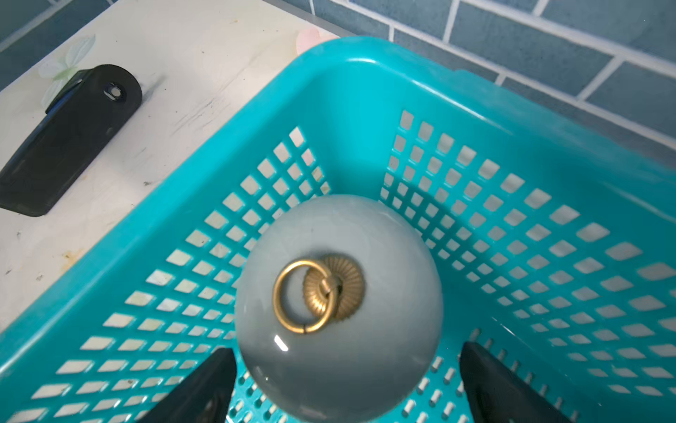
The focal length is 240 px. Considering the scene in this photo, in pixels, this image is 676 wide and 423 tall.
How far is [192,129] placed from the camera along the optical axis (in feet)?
0.83

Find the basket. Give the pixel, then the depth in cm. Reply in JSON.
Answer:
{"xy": [366, 73], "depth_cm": 10.9}

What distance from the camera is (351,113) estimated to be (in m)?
0.13

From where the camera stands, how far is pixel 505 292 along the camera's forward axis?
14.3cm

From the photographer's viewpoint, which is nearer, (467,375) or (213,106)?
(467,375)

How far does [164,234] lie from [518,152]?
0.482ft

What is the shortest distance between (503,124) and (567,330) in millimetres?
119

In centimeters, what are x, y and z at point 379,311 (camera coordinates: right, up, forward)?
(1.4, -3.0, 8.0)

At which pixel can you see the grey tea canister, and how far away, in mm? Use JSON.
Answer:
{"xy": [336, 293], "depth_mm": 78}

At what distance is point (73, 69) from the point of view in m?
0.32

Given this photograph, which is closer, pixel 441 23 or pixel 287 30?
pixel 441 23

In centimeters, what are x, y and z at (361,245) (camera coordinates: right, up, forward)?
(0.8, -1.0, 8.7)

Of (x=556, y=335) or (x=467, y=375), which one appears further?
(x=556, y=335)

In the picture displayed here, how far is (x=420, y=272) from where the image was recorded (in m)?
0.09

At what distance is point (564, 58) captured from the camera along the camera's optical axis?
0.625 ft

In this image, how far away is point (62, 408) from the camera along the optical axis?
0.10 metres

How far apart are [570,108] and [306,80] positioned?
0.24 meters

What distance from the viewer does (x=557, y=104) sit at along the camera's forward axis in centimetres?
21.3
